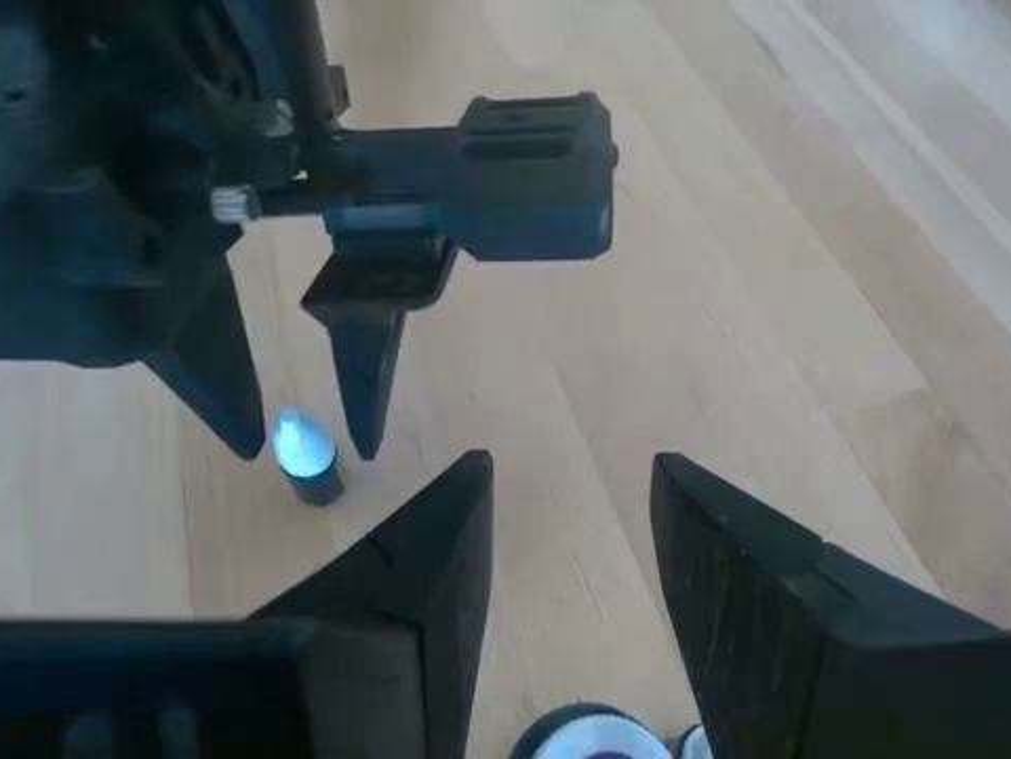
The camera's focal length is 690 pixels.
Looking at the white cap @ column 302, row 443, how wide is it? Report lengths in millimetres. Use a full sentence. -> A gripper closing on the white cap @ column 302, row 443 needs an opening of about 21 millimeters.
